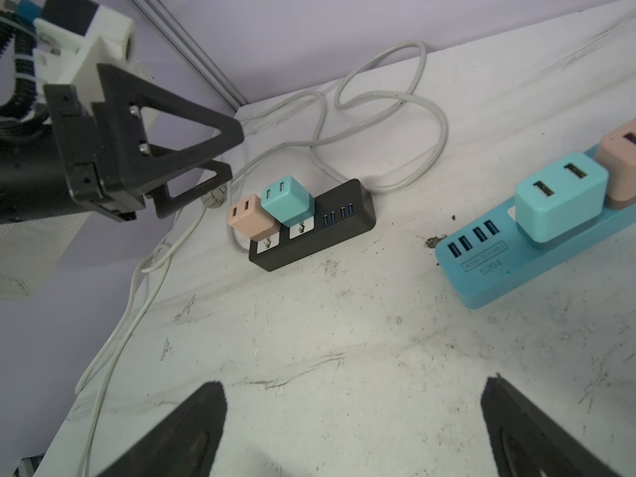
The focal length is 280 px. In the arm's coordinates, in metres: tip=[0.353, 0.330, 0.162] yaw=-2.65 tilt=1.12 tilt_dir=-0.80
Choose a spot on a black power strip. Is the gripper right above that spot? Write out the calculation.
Black power strip: at (343, 218)
Spot straight below the gripper: (445, 410)
Error right in the image ≈ -0.065 m
Error up in the image ≈ 0.164 m
Image right, in the arm's axes = (cos(yaw), sin(yaw)) = (cos(-2.65), sin(-2.65)) = (-0.882, -0.472)
Image up, in the arm's axes = (-sin(yaw), cos(yaw)) = (0.472, -0.882)
Move = error right × image right + error up × image up = -0.065 × (-0.882, -0.472) + 0.164 × (0.472, -0.882) = (0.135, -0.114) m
New position = tip + move = (0.353, 0.330) + (0.135, -0.114) = (0.488, 0.216) m
Distance to move = √(0.135² + (-0.114)²) = 0.177 m
Lined up (within 0.02 m)? 0.177 ≥ 0.02, so no
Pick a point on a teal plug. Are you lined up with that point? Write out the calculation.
Teal plug: at (286, 201)
Spot straight below the gripper: (445, 410)
Error right in the image ≈ -0.111 m
Error up in the image ≈ 0.176 m
Image right, in the arm's axes = (cos(yaw), sin(yaw)) = (cos(-2.65), sin(-2.65)) = (-0.882, -0.472)
Image up, in the arm's axes = (-sin(yaw), cos(yaw)) = (0.472, -0.882)
Move = error right × image right + error up × image up = -0.111 × (-0.882, -0.472) + 0.176 × (0.472, -0.882) = (0.181, -0.103) m
New position = tip + move = (0.353, 0.330) + (0.181, -0.103) = (0.534, 0.227) m
Distance to move = √(0.181² + (-0.103)²) = 0.208 m
Lined up (within 0.02 m)? 0.208 ≥ 0.02, so no
